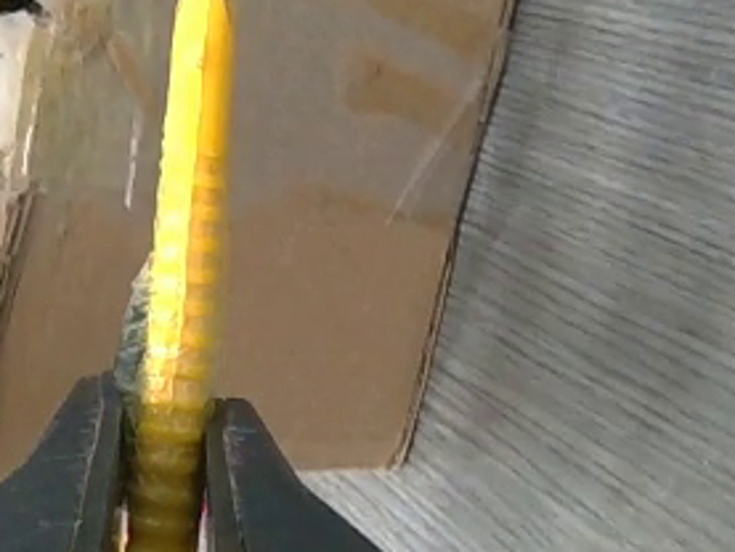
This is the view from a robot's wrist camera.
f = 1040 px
depth from camera for point (539, 293)
No need to be exact. approx. 22 cm
What's the distance to point (643, 232) from the camera position? No need to be exact. approx. 20 cm
Estimate depth: point (364, 14). No need to be exact. approx. 21 cm
What's the length of the vector from point (380, 181) to point (643, 232)? No need to be exact. approx. 5 cm
